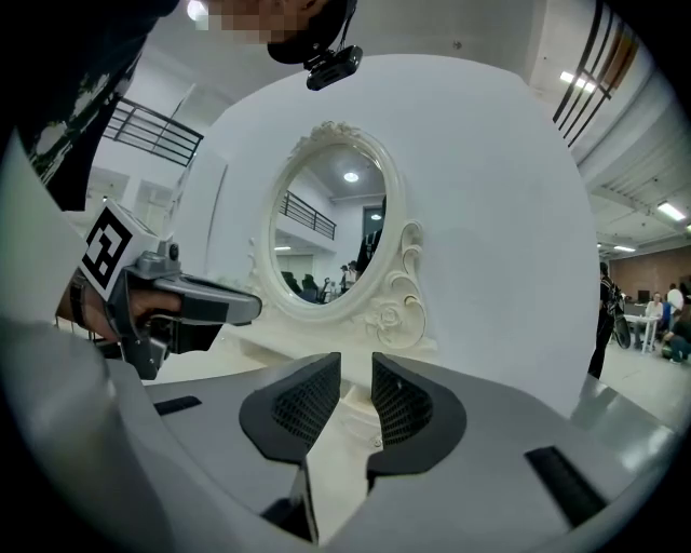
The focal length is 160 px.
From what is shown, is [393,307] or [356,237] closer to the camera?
[393,307]

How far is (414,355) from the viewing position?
0.339m

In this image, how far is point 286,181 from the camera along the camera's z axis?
56.2 centimetres

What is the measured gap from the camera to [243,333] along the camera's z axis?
0.436 metres

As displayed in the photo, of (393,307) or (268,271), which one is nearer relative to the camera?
(393,307)

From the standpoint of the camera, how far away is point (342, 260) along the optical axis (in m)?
0.465

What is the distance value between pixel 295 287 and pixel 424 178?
0.506m

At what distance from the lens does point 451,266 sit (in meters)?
0.346

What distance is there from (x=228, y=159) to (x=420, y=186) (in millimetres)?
1428

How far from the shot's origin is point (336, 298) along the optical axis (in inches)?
18.07

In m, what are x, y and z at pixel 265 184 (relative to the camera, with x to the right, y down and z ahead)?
(-0.395, -0.416, 0.642)

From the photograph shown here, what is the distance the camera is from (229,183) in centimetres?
84.9

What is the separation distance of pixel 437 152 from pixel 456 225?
0.224 m

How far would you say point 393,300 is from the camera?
14.62 inches

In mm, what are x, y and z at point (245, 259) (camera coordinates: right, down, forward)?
(-440, -62, 609)

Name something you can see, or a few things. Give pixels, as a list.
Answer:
- drawer [360,416]

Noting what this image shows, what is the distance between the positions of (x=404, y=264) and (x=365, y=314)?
0.157 meters

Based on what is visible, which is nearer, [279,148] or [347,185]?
[347,185]
